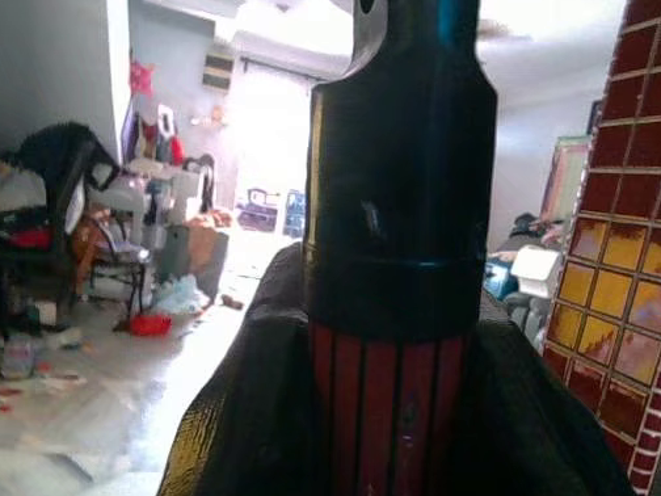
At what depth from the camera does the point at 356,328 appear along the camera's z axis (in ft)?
0.207

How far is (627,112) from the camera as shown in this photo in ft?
1.878

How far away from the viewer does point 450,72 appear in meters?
0.059

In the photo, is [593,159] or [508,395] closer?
[508,395]

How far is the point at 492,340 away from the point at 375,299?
0.062 feet

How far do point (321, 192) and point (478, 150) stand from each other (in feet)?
0.060

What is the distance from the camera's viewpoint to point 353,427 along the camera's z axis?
0.066 metres

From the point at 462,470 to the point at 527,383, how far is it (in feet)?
0.048

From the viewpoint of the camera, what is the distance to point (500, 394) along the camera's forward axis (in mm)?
62

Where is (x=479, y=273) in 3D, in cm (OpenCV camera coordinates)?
(1.8, 0.3, 6.5)

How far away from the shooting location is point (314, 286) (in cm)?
6.6

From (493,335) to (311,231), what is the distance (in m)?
0.028

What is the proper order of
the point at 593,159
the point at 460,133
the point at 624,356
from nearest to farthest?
1. the point at 460,133
2. the point at 624,356
3. the point at 593,159

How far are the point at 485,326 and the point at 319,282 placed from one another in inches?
0.96

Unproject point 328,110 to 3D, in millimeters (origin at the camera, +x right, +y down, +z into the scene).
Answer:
(0, -16, 63)

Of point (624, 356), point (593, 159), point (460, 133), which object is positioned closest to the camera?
point (460, 133)

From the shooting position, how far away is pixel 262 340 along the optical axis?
0.228 ft

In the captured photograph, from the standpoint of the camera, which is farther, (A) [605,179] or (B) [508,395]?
(A) [605,179]

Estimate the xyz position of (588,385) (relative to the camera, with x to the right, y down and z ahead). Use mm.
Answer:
(266, 142, 543)

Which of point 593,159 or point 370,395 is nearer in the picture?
point 370,395

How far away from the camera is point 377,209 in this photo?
60 millimetres

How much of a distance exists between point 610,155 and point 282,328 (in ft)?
2.002

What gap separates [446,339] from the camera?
2.51 inches
